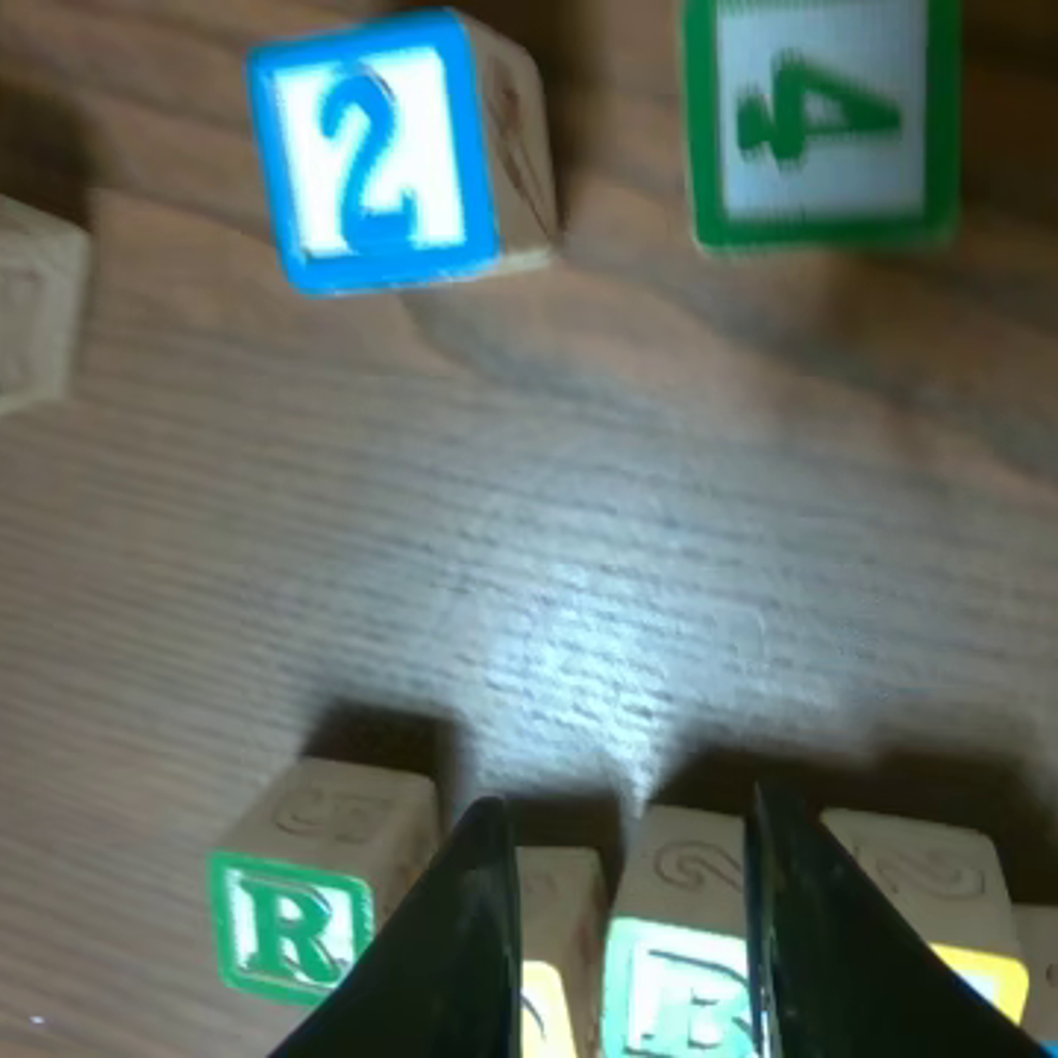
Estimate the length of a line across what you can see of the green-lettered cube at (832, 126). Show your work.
Real size ≈ 3.0 cm
Edge pixels: (686, 126), (959, 126)
Apparent size = 959 - 686 = 273 px
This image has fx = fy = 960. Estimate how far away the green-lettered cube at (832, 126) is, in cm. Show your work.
Distance from the camera = focal length · real size / apparent size = 960 · 3.0 / 273 = 10.5 cm
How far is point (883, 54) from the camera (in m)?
0.10
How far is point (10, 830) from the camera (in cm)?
21.1
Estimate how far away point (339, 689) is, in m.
0.18
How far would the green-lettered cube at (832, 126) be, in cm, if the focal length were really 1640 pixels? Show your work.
Distance from the camera = focal length · real size / apparent size = 1640 · 3.0 / 273 = 18.0 cm
